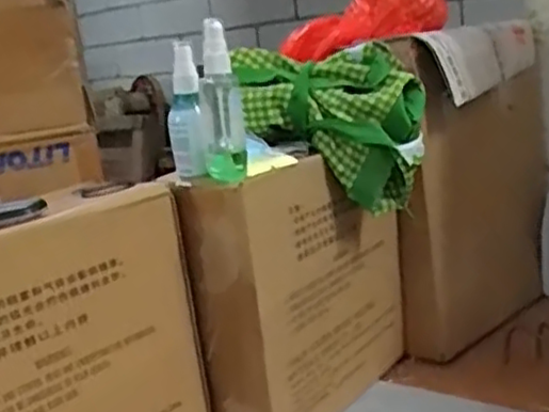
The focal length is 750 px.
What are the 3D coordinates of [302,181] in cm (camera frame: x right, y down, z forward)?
(2.6, -2.3, 71.5)

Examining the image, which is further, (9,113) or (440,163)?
(440,163)

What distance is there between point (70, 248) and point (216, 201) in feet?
0.427

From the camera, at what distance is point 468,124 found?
0.926m

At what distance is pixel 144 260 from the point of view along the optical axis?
0.644 metres

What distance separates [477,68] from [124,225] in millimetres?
483

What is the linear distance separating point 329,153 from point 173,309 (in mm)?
215

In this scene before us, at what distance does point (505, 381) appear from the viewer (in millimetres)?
872

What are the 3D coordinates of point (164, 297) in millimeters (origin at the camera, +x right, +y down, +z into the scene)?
(-97, 80, 663)

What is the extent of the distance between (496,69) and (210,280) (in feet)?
1.594

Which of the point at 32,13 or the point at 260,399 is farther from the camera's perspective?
the point at 32,13

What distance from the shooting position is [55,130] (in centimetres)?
81.1

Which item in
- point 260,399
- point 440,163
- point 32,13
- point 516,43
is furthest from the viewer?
point 516,43

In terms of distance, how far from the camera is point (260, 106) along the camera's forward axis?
76.2 cm

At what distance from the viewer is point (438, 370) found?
91.6 centimetres

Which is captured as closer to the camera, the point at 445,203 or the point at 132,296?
the point at 132,296

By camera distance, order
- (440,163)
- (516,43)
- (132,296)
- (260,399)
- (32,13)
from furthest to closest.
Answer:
(516,43)
(440,163)
(32,13)
(260,399)
(132,296)

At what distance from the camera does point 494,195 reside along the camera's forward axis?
0.974 metres

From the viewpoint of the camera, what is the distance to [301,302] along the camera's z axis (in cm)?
72.4

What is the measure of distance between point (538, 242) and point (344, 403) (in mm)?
447

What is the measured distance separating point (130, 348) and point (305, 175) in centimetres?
22.7

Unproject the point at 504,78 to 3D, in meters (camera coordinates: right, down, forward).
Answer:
(0.299, -0.165, 0.964)

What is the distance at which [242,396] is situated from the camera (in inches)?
28.17
